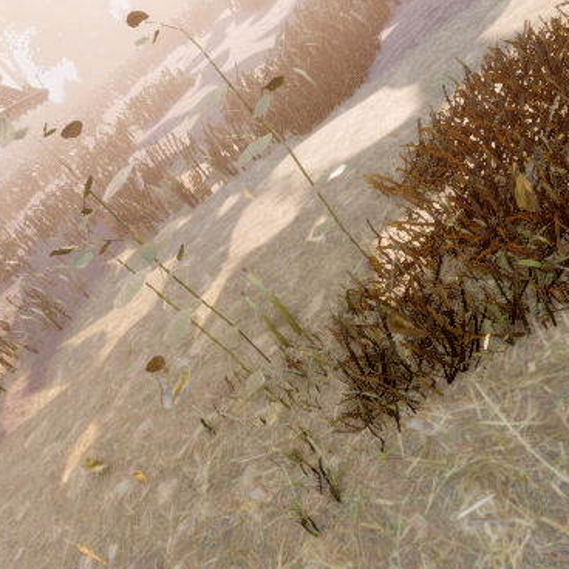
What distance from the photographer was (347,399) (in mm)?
3931

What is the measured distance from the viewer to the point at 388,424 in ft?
12.1

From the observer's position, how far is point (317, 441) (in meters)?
4.00

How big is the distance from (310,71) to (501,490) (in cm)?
1255

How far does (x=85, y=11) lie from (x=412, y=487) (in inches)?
2900

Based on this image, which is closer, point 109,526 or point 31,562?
point 109,526

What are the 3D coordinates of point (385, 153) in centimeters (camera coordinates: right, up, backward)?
(137, 183, -729)

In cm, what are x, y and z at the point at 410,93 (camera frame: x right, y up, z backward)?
(197, 307, -844)

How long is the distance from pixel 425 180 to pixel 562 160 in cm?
144

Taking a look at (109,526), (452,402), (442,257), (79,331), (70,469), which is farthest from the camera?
(79,331)

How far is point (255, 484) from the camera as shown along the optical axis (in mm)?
4103

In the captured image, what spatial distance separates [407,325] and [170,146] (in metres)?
16.5

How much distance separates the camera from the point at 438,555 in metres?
2.83

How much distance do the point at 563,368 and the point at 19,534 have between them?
7.03 m

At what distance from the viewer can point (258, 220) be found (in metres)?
9.09

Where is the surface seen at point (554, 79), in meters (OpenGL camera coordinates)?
(2.35, 1.81, -4.81)

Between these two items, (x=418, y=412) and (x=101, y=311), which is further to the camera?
(x=101, y=311)

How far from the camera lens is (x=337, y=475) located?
3.64 metres

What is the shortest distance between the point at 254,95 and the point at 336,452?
15255mm

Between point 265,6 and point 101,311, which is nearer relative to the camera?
point 101,311

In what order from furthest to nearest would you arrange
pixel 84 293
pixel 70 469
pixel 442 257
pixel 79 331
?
pixel 84 293, pixel 79 331, pixel 70 469, pixel 442 257

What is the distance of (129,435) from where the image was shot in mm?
6282

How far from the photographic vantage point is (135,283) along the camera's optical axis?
3418 mm
